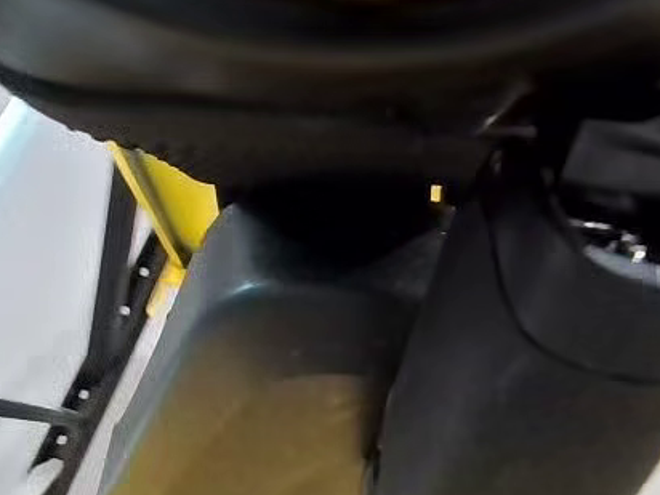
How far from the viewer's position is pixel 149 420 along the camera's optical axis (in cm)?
9.4

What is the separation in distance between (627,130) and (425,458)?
5.3 cm

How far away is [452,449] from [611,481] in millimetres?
23

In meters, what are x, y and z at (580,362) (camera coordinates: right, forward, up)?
(0.031, 0.058, -0.014)

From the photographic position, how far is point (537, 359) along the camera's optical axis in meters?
0.059

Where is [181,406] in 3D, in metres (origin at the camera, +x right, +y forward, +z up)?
(-0.027, 0.089, -0.029)

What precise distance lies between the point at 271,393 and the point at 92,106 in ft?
0.171

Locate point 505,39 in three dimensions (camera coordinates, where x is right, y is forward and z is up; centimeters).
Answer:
(1.8, 5.1, 2.2)

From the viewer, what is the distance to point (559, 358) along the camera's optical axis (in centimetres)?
5.8

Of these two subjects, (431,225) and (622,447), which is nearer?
(622,447)

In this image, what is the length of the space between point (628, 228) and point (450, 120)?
26 mm

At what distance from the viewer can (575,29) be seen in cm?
4.8

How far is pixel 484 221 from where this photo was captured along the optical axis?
2.50 inches

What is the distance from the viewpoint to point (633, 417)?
0.198 ft

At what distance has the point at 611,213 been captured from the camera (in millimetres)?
59

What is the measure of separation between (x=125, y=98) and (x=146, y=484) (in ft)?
0.260

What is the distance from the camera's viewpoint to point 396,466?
79 millimetres

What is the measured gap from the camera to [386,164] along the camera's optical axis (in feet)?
0.229

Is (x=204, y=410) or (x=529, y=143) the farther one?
(x=204, y=410)

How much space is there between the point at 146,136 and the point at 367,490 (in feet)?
0.240
